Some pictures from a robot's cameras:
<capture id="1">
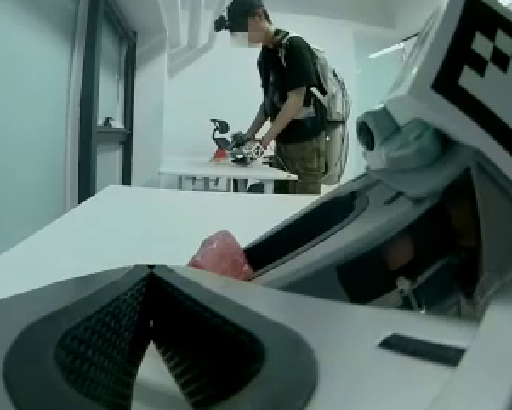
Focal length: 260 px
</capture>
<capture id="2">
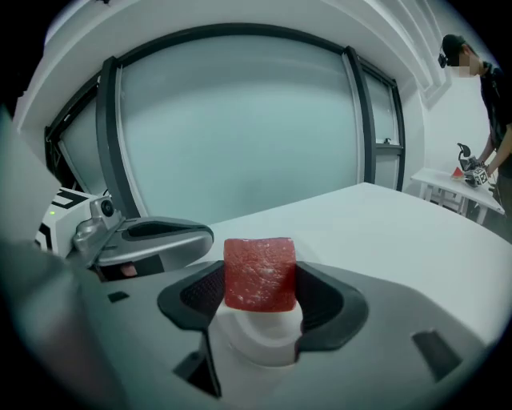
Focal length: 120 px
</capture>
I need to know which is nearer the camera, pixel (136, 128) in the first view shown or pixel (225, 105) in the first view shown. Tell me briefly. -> Closer: pixel (136, 128) in the first view shown
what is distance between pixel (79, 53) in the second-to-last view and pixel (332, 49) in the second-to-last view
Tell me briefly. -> About 3.18 m.
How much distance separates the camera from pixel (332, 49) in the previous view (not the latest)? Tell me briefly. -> 3.09 m.
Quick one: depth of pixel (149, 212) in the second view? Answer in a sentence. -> It's roughly 0.58 m from the lens.
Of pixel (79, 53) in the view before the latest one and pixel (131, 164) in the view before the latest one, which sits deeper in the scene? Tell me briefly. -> pixel (131, 164) in the view before the latest one
